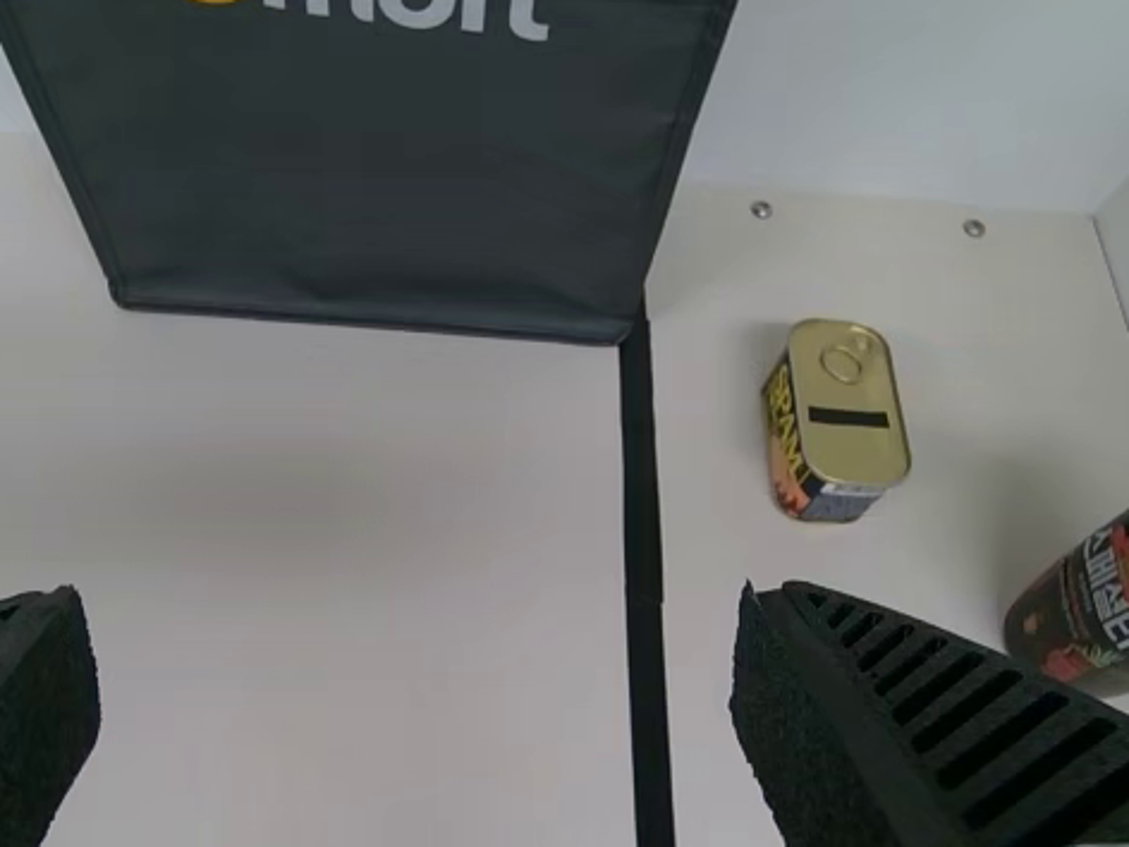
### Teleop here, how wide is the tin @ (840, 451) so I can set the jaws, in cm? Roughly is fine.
6 centimetres

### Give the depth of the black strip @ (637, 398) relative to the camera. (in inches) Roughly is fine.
21 inches

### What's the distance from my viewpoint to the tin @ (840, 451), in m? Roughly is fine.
0.47 metres

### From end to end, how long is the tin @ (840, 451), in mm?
107 millimetres

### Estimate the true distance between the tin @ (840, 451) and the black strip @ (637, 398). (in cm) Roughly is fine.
12 centimetres

